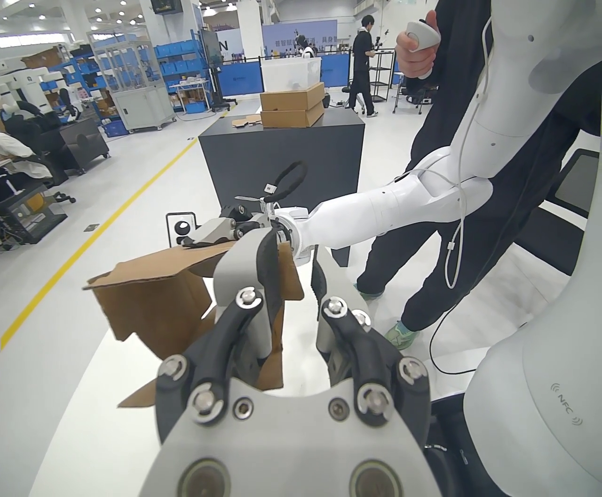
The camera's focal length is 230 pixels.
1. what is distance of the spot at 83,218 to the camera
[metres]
2.26 m.
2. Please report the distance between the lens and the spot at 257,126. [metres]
1.01 m.
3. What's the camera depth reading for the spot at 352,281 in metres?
1.46 m.
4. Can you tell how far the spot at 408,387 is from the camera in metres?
0.06 m.
